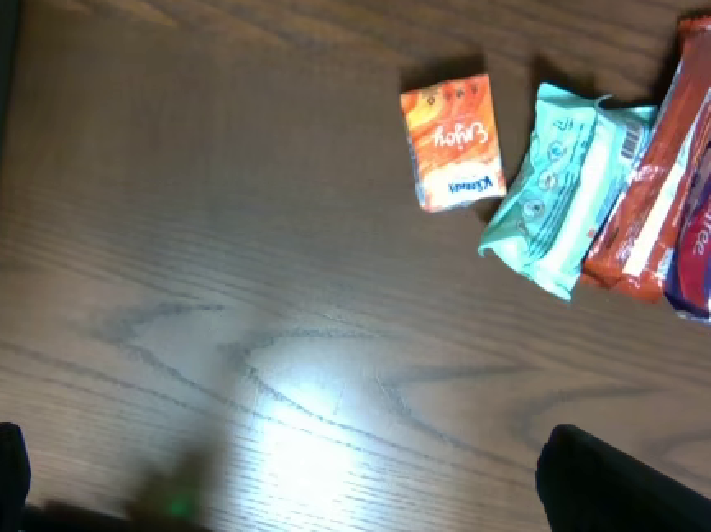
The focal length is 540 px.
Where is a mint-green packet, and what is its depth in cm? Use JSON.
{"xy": [590, 140], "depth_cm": 30.3}
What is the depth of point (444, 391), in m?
0.382
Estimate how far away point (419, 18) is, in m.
0.338
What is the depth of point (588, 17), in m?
0.328
